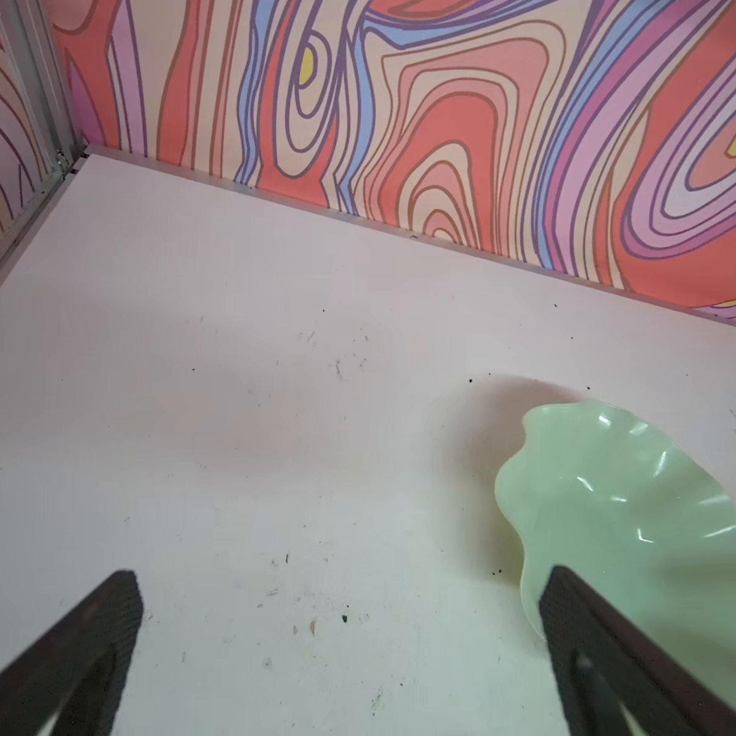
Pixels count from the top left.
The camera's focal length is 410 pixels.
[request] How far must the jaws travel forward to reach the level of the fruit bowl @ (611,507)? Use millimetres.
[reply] 222 millimetres
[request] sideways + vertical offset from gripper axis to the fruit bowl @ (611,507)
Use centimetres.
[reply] Right by 26.2 centimetres; down by 19.8 centimetres
